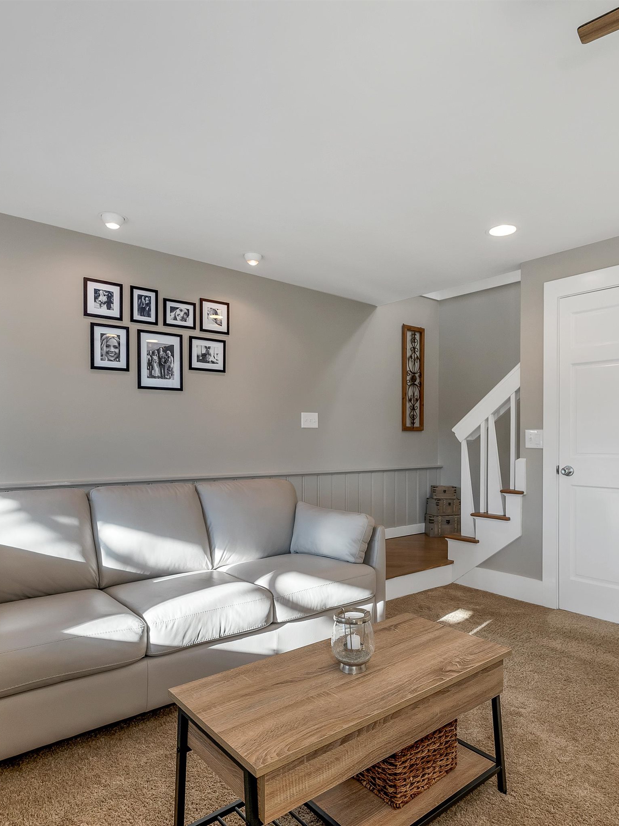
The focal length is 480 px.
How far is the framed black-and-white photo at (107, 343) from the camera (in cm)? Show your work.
Opposite edges: (108, 324), (108, 370)
True size ≈ 28.9 cm
Size in pixels = 370 - 324 = 46 px
Depth = focal length × true size / size in pixels = 480 × 28.9 / 46 = 301.6 cm
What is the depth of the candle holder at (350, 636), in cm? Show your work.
Opposite edges: (352, 607), (352, 674)
True size ≈ 20.1 cm
Size in pixels = 674 - 607 = 67 px
Depth = focal length × true size / size in pixels = 480 × 20.1 / 67 = 144.0 cm
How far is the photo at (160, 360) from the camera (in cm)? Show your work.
Opposite edges: (159, 332), (159, 389)
True size ≈ 38.6 cm
Size in pixels = 389 - 332 = 57 px
Depth = focal length × true size / size in pixels = 480 × 38.6 / 57 = 325.1 cm
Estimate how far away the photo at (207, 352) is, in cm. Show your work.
Opposite edges: (188, 354), (225, 354)
True size ≈ 26.2 cm
Size in pixels = 225 - 188 = 37 px
Depth = focal length × true size / size in pixels = 480 × 26.2 / 37 = 339.9 cm
